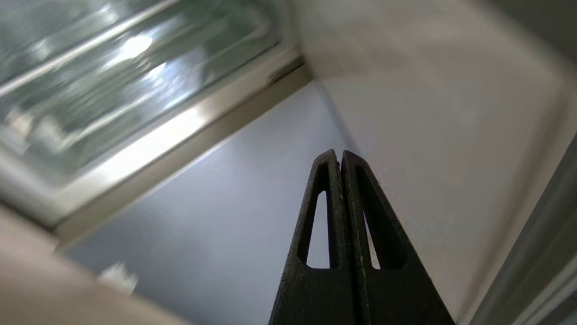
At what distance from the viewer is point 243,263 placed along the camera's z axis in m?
0.89

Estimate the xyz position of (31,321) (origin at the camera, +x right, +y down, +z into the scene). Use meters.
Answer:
(-0.526, 0.327, 0.746)

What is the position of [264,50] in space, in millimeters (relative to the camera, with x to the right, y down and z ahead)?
(-47, -221, 708)

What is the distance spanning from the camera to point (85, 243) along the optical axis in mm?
610

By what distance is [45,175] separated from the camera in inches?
23.31

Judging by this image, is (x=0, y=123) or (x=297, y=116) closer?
(x=0, y=123)

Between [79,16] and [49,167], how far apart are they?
247 mm

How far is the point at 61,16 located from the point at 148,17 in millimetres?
113

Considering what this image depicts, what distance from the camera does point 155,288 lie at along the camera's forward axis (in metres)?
0.77

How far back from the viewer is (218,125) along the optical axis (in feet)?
2.25

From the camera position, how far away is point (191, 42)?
0.62 metres

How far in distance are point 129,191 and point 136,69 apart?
208 mm

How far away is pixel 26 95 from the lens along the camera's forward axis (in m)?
0.53

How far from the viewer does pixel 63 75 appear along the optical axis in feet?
1.79

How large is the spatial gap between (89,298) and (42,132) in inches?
16.45

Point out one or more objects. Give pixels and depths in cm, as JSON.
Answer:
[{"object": "blurred fridge drawer", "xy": [97, 74], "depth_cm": 57.1}]

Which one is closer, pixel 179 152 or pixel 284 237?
pixel 179 152
